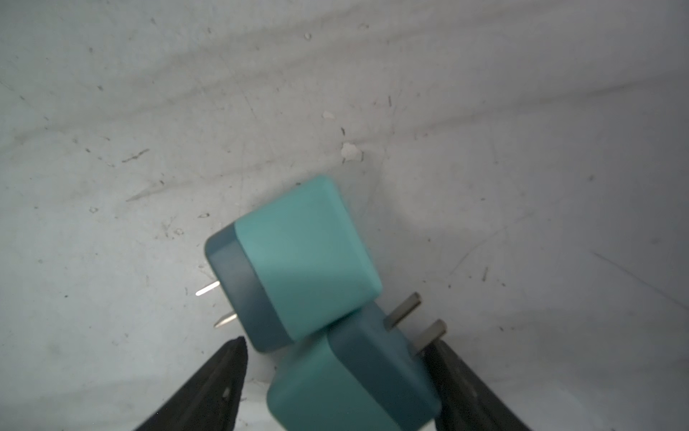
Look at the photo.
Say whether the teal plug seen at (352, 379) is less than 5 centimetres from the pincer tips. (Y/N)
Y.
